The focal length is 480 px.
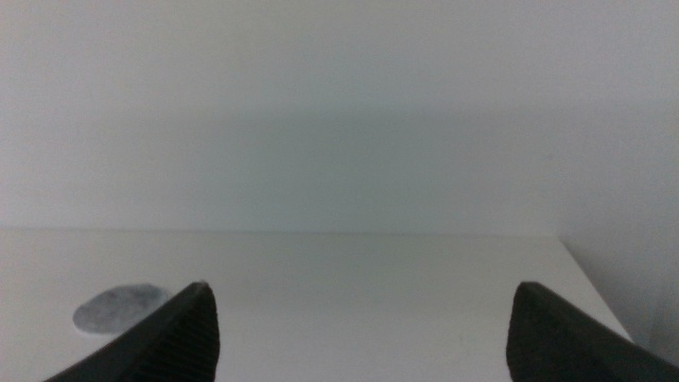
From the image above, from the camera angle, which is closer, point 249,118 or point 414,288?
point 414,288

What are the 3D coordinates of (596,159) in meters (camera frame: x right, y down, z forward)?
(0.335, -0.043, 0.610)

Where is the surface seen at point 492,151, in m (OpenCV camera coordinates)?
(0.207, -0.055, 0.620)

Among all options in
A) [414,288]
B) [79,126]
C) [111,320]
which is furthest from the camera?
[79,126]

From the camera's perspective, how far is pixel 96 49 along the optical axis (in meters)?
0.620

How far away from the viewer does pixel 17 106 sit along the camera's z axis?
659 mm

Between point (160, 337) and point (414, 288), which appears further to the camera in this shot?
point (414, 288)

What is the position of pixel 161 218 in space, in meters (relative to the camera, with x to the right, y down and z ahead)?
(-0.248, 0.036, 0.699)

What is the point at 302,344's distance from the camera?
443mm

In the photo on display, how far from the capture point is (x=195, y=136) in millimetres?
649

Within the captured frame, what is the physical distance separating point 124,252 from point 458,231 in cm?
45.4

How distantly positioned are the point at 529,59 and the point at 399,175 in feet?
0.691

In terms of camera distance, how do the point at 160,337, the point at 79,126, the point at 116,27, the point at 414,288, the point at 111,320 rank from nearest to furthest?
1. the point at 160,337
2. the point at 111,320
3. the point at 414,288
4. the point at 116,27
5. the point at 79,126

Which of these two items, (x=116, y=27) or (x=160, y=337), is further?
(x=116, y=27)

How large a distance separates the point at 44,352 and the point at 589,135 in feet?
2.118

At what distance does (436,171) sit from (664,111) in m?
0.279

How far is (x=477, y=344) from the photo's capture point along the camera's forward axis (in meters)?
0.440

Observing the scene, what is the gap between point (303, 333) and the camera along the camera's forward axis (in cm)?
46.0

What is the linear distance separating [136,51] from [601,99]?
0.582m

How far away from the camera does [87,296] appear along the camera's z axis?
53.9 cm

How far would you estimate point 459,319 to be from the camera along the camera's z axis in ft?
1.564

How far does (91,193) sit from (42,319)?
24.6 centimetres

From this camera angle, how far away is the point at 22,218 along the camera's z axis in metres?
0.721
